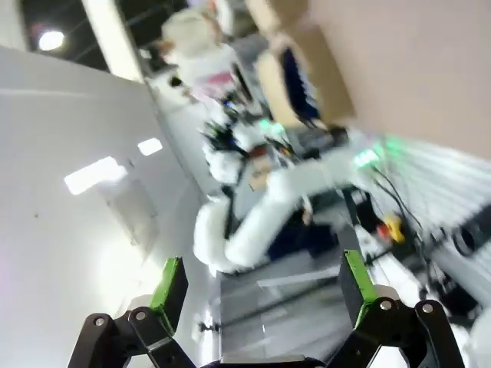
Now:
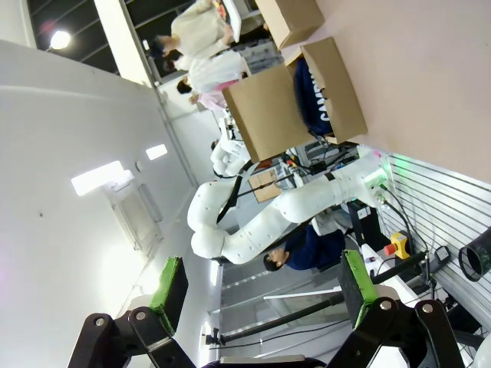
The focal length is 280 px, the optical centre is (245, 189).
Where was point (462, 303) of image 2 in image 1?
[457, 280]
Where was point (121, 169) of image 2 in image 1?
[115, 165]
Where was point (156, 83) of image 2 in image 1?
[148, 78]
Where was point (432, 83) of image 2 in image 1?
[416, 61]
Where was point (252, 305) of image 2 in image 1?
[252, 295]
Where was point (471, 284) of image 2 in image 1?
[466, 262]
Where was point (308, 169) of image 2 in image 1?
[301, 156]
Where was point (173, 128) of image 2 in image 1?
[165, 122]
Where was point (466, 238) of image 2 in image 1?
[459, 216]
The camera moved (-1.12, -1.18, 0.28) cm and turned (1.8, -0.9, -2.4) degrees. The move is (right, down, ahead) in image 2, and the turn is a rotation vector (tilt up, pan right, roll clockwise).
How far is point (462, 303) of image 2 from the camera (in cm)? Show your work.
Match in image 1: (457, 280)
Lens distortion: too large to triangulate
Estimated depth ≈ 58.2 cm
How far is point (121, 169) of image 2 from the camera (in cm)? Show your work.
Match in image 1: (115, 165)
Lens distortion: too large to triangulate
Estimated depth ≈ 305.3 cm
